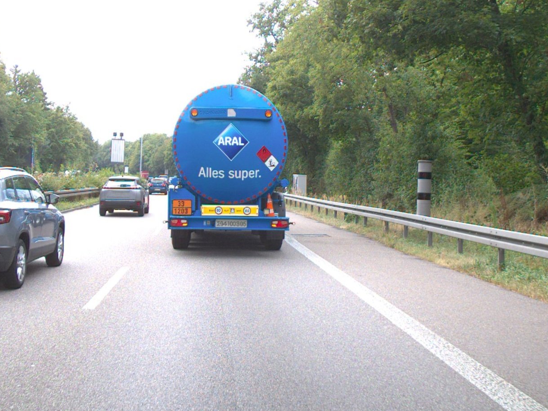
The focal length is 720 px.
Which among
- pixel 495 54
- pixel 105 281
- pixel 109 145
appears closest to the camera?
pixel 105 281

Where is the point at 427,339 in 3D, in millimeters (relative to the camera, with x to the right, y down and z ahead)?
(1511, 1262, 7359)

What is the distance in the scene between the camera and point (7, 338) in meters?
6.87

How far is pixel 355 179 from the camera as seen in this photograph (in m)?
38.7

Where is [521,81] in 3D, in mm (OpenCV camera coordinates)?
(6733, -3221, 20187)

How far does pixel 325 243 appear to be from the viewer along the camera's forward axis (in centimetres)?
1827

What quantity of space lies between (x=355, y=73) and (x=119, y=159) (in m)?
42.9

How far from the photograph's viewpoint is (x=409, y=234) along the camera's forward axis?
19007 millimetres

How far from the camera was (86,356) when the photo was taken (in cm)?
628

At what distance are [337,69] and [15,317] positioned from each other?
85.0 feet

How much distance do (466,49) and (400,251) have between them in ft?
22.7

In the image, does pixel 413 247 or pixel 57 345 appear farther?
pixel 413 247

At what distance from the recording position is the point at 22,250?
978 cm

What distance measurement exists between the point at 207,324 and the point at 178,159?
21.3 ft

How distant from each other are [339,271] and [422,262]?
237 cm

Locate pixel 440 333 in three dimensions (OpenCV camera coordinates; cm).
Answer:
(170, 125, 763)

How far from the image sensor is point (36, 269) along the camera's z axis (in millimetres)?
11168

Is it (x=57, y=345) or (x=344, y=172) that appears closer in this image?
(x=57, y=345)

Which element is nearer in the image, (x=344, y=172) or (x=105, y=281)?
(x=105, y=281)

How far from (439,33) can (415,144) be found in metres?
8.39

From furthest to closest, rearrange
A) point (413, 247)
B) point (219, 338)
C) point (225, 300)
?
point (413, 247), point (225, 300), point (219, 338)

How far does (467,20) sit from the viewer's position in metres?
18.1

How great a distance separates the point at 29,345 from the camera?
6558 mm
